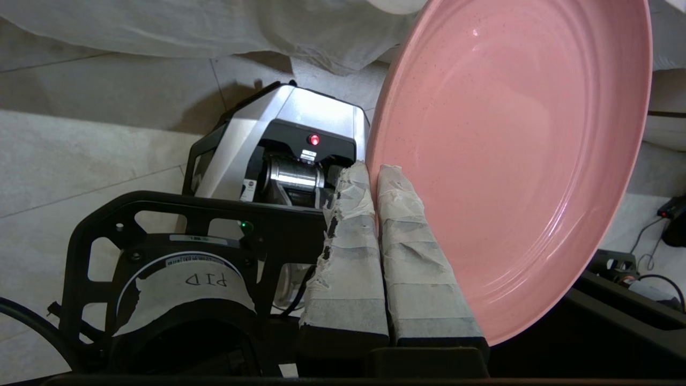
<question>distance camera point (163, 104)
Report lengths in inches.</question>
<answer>~38.7 inches</answer>
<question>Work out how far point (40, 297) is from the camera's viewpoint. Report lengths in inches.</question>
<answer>~39.5 inches</answer>
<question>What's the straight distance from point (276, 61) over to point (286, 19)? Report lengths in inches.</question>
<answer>~15.1 inches</answer>
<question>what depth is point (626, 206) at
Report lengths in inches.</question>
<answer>~86.4 inches</answer>
